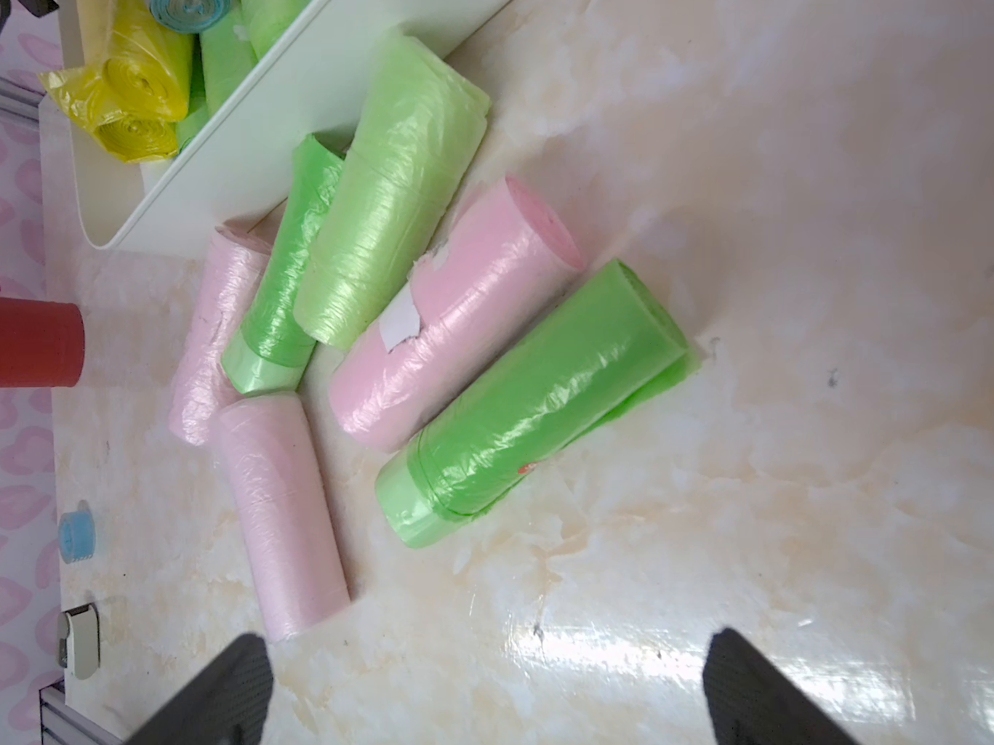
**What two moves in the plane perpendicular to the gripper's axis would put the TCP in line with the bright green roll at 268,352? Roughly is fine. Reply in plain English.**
The alignment correction needed for the bright green roll at 268,352 in the gripper's own frame is 13 centimeters left and 3 centimeters down.

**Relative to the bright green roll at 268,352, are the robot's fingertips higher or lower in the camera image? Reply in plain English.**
The robot's fingertips are lower in the camera image.

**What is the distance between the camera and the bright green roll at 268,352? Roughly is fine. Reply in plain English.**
In this image, the depth of the bright green roll at 268,352 is roughly 29 centimeters.

